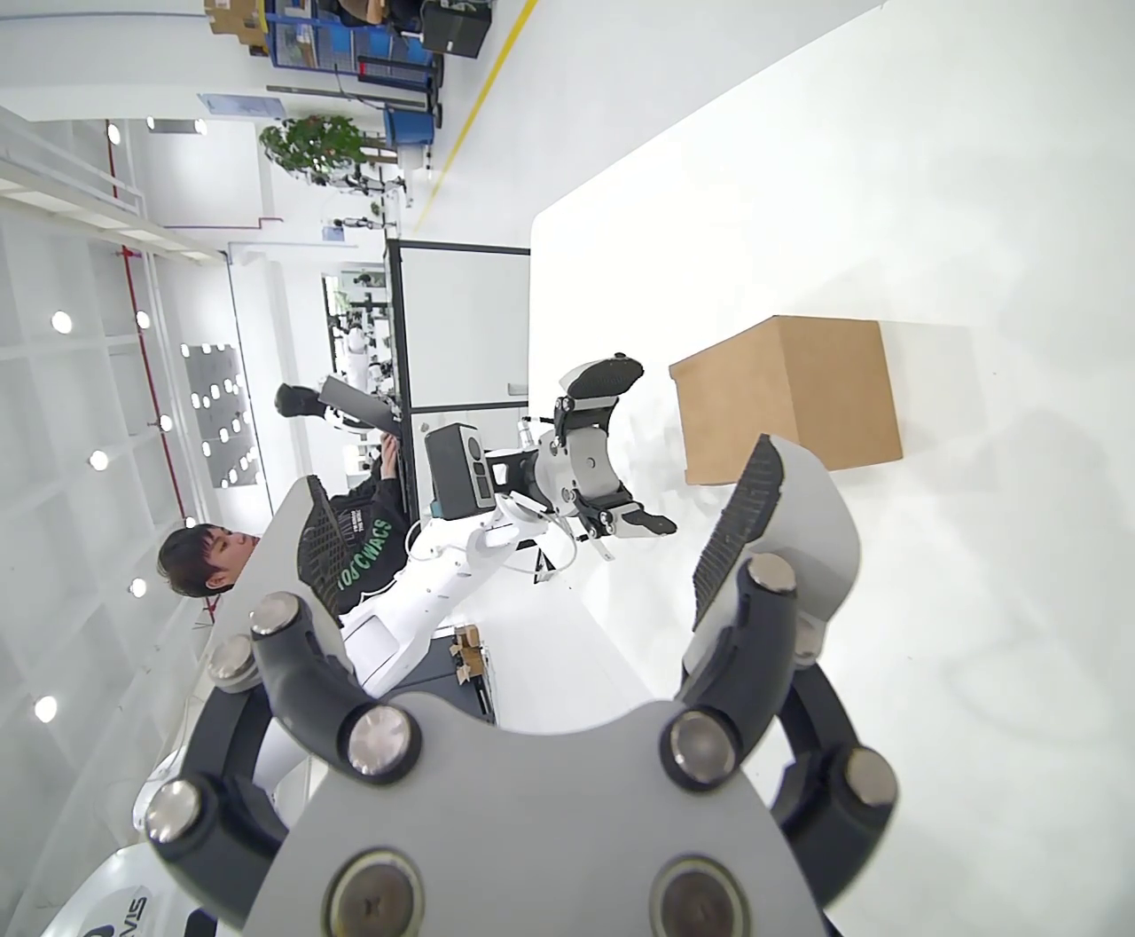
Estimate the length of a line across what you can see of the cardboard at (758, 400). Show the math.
Physical size: about 11.9 cm
Edge pixels: (680, 412), (889, 380)
Size in pixels = sqrt((889 - 680)^2 + (412 - 380)^2) = 211 px
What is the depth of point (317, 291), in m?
5.374
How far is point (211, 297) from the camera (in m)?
5.178
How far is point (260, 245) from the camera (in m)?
5.021
